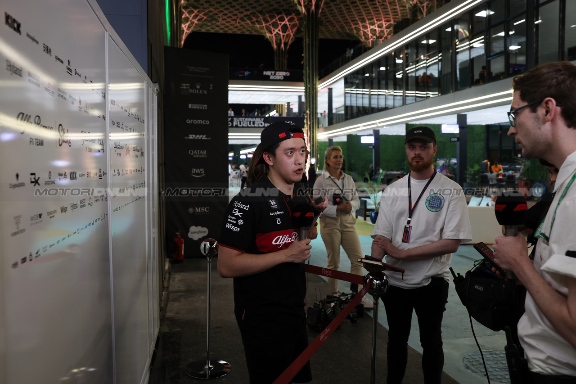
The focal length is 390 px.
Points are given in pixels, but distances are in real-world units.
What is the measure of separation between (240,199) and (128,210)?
2.47 feet

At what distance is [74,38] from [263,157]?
2.76 feet

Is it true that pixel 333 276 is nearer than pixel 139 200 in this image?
Yes

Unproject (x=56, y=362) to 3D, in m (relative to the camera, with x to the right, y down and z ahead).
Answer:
(-0.60, 0.44, 1.01)

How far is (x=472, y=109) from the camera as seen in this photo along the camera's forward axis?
575 inches

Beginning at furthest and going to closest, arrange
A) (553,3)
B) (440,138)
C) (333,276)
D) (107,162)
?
(440,138)
(553,3)
(333,276)
(107,162)

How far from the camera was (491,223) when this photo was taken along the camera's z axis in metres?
7.76

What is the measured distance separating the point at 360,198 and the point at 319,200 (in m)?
9.58

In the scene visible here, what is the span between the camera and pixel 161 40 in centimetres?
563

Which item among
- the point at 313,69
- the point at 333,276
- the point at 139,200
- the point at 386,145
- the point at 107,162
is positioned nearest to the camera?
the point at 107,162

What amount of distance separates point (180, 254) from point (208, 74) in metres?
2.97

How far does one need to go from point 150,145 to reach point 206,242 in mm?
919

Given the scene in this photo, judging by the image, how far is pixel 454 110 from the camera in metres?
15.5

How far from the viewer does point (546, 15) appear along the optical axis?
1194cm

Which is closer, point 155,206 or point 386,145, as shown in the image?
point 155,206

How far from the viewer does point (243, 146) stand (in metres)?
60.6

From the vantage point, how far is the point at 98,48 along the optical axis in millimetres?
1442

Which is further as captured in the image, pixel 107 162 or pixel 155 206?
pixel 155 206

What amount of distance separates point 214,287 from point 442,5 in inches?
576

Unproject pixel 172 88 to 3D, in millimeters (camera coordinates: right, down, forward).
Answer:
(-1832, -1635, 6203)

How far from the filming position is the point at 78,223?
1.20m

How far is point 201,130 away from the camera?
6438mm

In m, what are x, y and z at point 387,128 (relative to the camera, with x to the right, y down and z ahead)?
(6.14, -3.95, 24.17)
